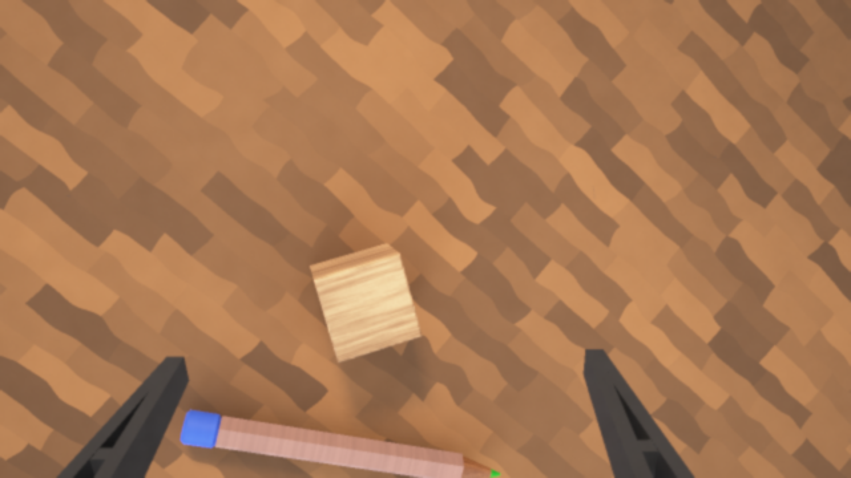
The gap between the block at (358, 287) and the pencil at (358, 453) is 2.9 cm.
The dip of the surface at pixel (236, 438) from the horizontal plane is 2 deg.
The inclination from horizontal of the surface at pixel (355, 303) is 0 deg.
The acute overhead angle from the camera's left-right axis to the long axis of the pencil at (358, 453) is 14 deg.
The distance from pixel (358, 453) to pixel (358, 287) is 6.0 cm.
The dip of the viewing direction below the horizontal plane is 76 deg.
